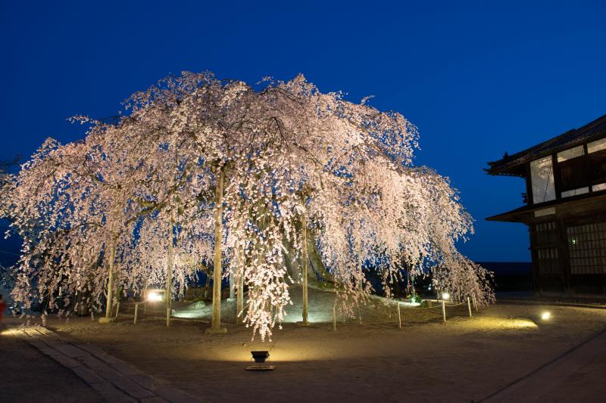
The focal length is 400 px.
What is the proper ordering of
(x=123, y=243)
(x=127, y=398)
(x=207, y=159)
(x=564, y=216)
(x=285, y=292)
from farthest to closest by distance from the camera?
1. (x=564, y=216)
2. (x=123, y=243)
3. (x=207, y=159)
4. (x=285, y=292)
5. (x=127, y=398)

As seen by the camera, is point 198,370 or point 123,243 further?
point 123,243

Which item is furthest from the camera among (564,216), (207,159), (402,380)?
(564,216)

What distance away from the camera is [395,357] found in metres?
9.52

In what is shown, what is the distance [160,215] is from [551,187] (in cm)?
2128

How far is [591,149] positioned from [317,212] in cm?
1678

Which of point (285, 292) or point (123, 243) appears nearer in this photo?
point (285, 292)

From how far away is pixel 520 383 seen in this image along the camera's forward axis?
6707mm

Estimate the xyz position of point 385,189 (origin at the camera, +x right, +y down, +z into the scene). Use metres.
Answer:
(2.30, -0.34, 11.19)

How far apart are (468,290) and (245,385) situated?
13.2 metres

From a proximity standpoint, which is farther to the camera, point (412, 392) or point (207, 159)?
point (207, 159)

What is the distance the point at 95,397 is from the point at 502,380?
659 centimetres

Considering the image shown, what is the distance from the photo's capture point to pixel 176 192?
1298 centimetres

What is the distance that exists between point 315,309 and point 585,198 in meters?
14.6

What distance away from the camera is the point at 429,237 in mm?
16047

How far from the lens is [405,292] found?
107 ft

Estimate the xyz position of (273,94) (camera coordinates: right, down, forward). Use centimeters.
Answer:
(-95, -340, 1277)

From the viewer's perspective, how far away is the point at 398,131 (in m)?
13.9

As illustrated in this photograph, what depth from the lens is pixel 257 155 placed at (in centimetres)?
1137

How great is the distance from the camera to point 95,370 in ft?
25.2

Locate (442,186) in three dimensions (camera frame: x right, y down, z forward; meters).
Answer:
(4.79, -0.52, 13.84)

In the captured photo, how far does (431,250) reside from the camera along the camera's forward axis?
16203 millimetres

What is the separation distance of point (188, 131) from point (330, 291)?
1247cm
